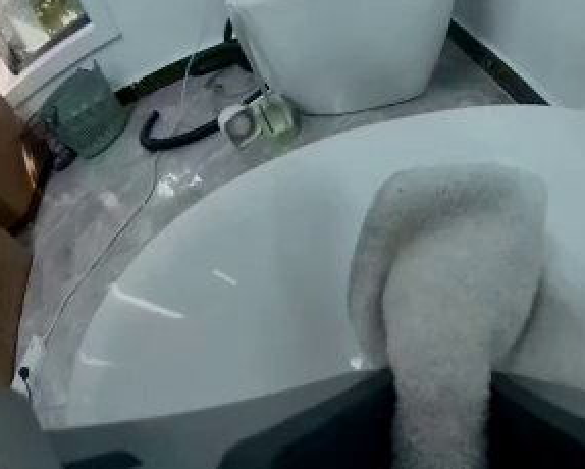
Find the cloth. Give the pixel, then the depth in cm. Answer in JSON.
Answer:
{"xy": [445, 294], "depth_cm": 8.9}

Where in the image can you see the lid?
[231,294]

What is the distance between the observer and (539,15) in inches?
20.03

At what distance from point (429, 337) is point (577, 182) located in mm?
149

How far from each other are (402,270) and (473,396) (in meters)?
0.048

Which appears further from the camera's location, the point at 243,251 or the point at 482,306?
the point at 243,251

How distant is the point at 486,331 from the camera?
0.264ft

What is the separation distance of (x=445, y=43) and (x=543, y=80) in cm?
58.8

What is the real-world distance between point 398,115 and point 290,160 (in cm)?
78.9

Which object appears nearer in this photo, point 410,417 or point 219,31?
point 410,417

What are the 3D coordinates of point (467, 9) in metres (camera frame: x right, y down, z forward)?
(0.554, -0.856, 0.848)

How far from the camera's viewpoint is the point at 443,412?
0.075m

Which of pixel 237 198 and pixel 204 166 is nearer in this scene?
pixel 237 198

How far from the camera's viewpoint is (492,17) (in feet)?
2.364

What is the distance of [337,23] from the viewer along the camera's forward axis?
694 mm

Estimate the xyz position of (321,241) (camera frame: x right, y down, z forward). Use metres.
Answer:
(0.018, 0.005, 0.206)

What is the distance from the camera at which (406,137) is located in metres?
0.204

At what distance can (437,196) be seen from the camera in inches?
3.76

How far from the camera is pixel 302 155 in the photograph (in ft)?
0.769
